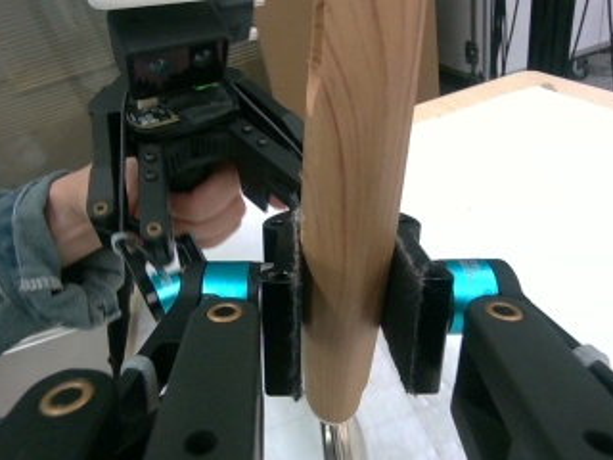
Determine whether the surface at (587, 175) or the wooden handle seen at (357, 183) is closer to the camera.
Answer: The wooden handle seen at (357, 183)
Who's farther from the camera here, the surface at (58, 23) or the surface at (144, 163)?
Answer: The surface at (58, 23)
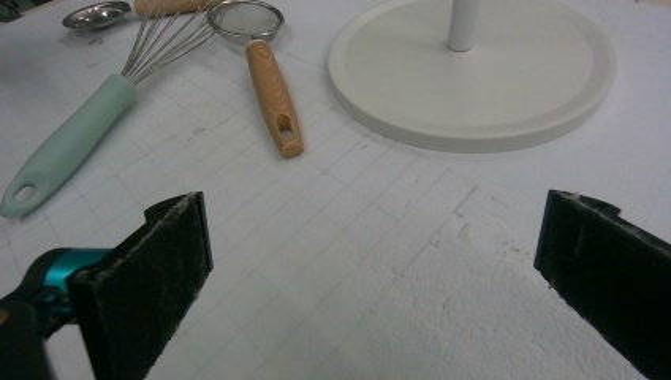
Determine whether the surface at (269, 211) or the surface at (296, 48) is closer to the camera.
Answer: The surface at (269, 211)
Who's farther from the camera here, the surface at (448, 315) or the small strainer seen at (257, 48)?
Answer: The small strainer seen at (257, 48)
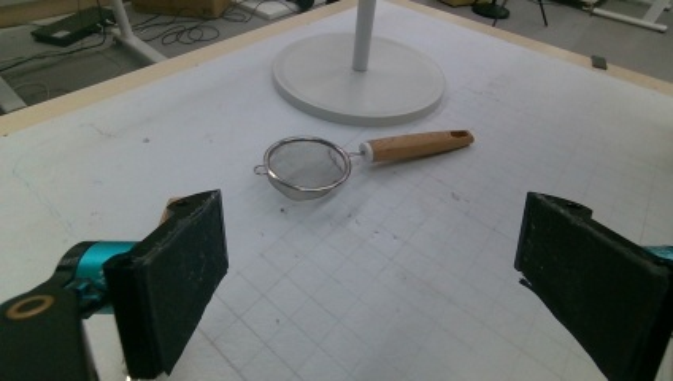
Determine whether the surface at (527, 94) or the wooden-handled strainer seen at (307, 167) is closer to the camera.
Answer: The wooden-handled strainer seen at (307, 167)
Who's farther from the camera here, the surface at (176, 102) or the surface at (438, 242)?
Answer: The surface at (176, 102)
